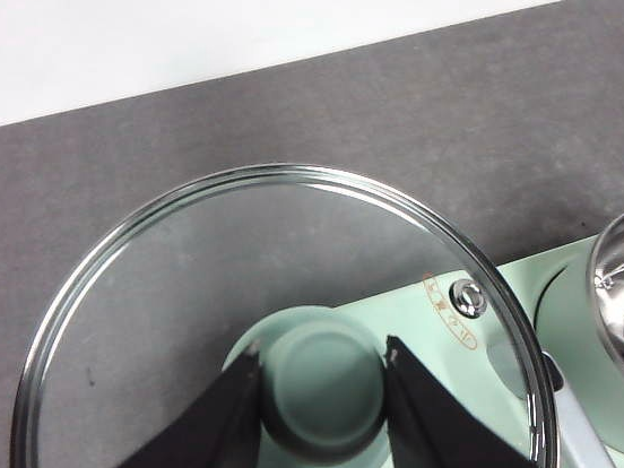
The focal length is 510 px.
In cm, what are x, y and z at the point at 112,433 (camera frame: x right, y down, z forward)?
(-15.0, 15.0, 39.1)

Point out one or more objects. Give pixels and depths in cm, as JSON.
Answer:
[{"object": "small oval orange label", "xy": [449, 313], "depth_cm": 18.4}, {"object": "lid", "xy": [179, 303], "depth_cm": 40.2}]

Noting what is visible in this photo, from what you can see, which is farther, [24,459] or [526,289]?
[526,289]

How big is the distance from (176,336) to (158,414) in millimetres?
63

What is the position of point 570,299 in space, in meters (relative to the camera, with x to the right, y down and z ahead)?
(0.166, 0.042, 0.328)

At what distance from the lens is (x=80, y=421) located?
1.286 feet

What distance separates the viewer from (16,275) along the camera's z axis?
17.86 inches

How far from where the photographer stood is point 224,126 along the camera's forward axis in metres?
0.536

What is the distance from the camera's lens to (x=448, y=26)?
603 millimetres

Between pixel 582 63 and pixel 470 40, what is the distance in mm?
129

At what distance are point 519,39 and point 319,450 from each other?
613 millimetres

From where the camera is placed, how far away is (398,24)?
1.897 feet

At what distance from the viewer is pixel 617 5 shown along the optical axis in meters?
0.629

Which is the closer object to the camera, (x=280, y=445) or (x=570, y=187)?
(x=280, y=445)

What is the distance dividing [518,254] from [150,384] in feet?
1.103

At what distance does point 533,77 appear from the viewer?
0.570m

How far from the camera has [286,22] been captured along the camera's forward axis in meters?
0.525
